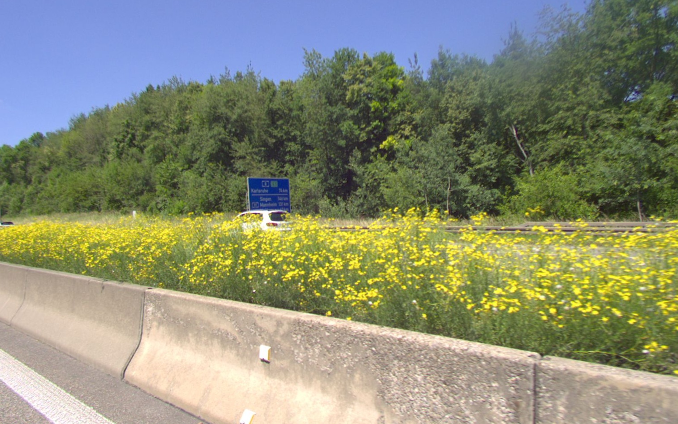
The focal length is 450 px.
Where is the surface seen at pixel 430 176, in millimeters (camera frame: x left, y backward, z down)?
(-7756, -39165, -2913)

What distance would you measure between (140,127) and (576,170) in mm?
63011

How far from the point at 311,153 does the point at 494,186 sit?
1894 centimetres

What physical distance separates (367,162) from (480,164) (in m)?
11.6

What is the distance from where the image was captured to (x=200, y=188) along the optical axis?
5584 centimetres

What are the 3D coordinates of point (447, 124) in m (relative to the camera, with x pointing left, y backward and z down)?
(-9.18, -39.02, -7.25)

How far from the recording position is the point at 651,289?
214 cm

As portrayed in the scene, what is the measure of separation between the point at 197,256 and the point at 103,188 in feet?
237

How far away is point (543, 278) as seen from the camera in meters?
2.50

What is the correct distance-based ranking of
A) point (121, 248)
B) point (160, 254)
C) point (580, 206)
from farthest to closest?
point (580, 206), point (121, 248), point (160, 254)

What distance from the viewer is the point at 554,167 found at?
1179 inches

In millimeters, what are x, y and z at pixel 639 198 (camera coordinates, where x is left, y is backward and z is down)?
(-15027, -23706, -634)

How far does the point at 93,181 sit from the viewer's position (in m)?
67.3

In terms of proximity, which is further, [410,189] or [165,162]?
[165,162]

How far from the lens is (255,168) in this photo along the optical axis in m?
47.5

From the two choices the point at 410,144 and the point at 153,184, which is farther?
the point at 153,184

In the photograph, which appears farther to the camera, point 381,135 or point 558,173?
point 381,135

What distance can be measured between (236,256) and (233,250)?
0.48 feet

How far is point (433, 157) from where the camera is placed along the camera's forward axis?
34325mm

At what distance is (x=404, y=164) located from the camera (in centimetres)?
3888

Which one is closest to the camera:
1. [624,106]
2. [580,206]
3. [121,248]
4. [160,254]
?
[160,254]

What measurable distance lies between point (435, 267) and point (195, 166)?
60032 mm

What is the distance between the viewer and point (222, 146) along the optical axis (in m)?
47.4
